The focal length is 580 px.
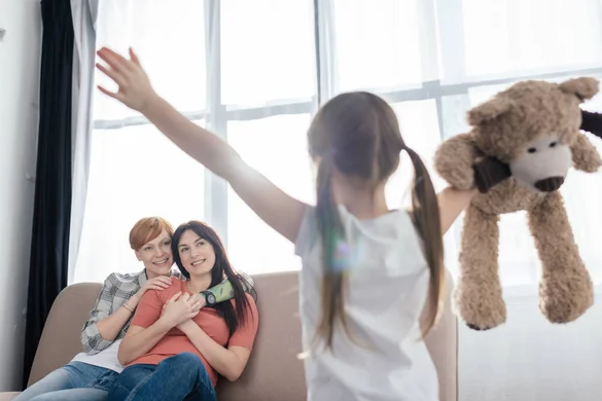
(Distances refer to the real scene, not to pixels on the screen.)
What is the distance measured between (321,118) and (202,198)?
1907mm

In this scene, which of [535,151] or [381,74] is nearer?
[535,151]

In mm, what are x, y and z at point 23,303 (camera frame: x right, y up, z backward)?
(-1400, -521, -2922)

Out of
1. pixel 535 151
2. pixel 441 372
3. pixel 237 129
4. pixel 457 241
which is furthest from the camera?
pixel 237 129

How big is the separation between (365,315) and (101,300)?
1565 millimetres

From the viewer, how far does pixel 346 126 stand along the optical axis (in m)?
0.95

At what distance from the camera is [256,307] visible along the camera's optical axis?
83.2 inches

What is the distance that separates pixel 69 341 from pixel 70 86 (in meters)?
1.43

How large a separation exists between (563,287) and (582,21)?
5.87ft

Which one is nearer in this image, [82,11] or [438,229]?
[438,229]

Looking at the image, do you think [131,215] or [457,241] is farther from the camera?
[131,215]

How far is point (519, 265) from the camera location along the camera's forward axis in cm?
225

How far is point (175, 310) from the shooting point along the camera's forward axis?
1.92m

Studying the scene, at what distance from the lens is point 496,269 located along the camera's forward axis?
0.99 metres

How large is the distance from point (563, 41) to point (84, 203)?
2352mm

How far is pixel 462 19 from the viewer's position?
2.49m

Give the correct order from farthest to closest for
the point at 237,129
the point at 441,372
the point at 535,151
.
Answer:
the point at 237,129 → the point at 441,372 → the point at 535,151

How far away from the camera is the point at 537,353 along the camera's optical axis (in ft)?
7.19

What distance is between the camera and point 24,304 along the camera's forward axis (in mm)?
2924

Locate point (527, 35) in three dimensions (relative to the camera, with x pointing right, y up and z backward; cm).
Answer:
(93, 68, -239)

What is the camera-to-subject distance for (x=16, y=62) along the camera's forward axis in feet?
9.90

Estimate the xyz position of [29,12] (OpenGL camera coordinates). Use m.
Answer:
(-1.46, 1.01, -3.12)

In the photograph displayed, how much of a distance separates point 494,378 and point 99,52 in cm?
187
